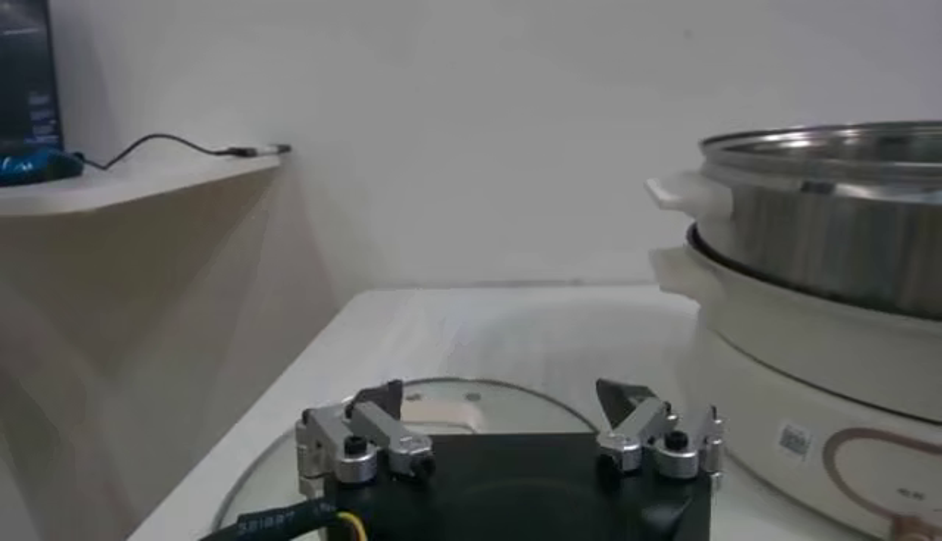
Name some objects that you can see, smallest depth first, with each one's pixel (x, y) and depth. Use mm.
- stainless steel steamer pot: [845, 213], 237 mm
- white electric cooker: [838, 407], 263 mm
- glass lid: [439, 405], 324 mm

